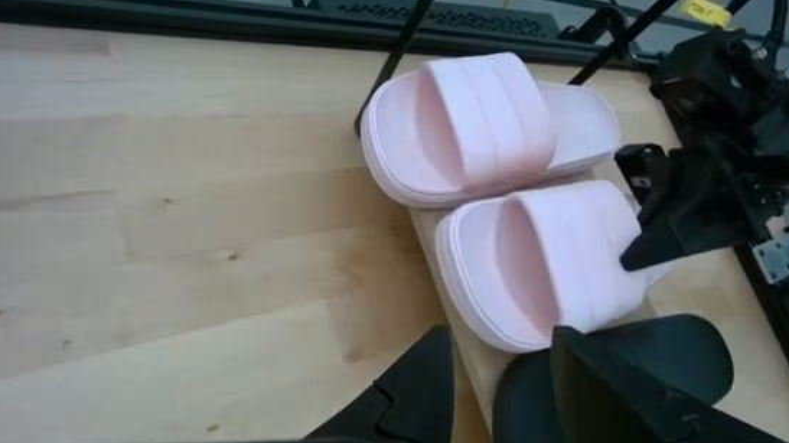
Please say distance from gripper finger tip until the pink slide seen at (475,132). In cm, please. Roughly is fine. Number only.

21

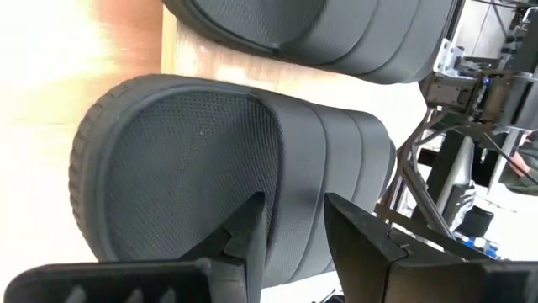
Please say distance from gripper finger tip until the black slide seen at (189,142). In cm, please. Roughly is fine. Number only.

5

